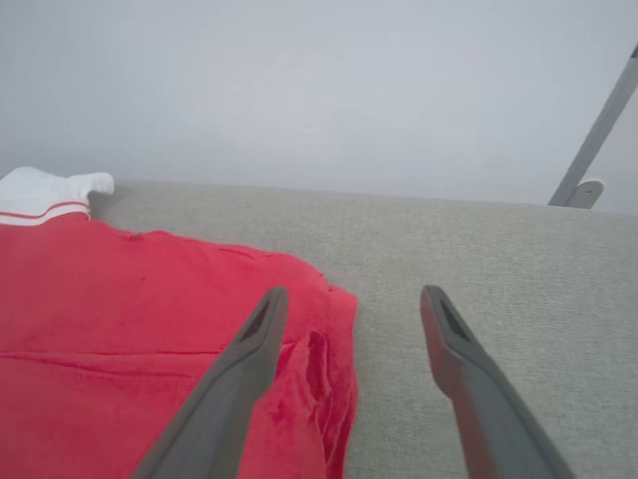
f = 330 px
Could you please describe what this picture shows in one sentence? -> Two dark gripper fingers reach over a grey surface where a piece of red fabric with a white, red-striped part lies in front of a pale, plain background.
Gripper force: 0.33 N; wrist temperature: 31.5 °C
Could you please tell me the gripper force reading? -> The gripper force reading is 0.33 N.
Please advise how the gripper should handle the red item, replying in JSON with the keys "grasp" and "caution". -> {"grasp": "pinch a raised fold or edge gently between the two fingers", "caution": "lift slowly so that it does not snag or slip"}
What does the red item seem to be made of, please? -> It seems to be made of soft fabric.
What is the distance between the camera and the garment at pixel (88,299)? I need it in cm. -> That's 25.7 centimetres.
